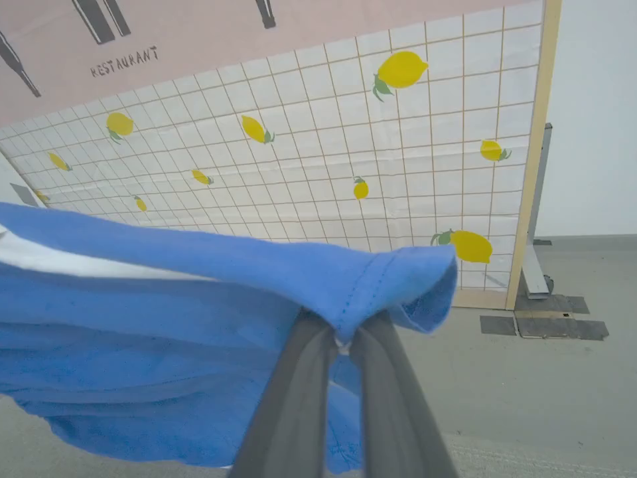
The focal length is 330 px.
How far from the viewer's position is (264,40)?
20.09 inches

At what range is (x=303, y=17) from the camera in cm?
47.5

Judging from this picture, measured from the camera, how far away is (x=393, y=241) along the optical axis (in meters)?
0.69

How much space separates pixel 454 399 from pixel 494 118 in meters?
0.50

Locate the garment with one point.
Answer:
(139, 319)

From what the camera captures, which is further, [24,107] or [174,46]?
[24,107]

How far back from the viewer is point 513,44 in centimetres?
41.7

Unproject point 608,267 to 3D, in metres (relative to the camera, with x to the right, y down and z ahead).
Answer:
(0.681, 0.066, 0.726)

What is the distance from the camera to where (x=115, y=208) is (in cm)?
90.6

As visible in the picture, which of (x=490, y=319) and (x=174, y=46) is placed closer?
(x=174, y=46)

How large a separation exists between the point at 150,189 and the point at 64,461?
23.46 inches

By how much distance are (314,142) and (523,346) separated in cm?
59.3

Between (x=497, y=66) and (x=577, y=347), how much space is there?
1.849ft

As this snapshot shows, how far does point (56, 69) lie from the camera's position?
0.66 meters

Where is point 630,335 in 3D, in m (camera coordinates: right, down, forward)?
(0.622, 0.193, 0.612)

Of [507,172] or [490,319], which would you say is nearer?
[507,172]

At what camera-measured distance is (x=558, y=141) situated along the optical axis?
0.63m

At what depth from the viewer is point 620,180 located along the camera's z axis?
64.1cm
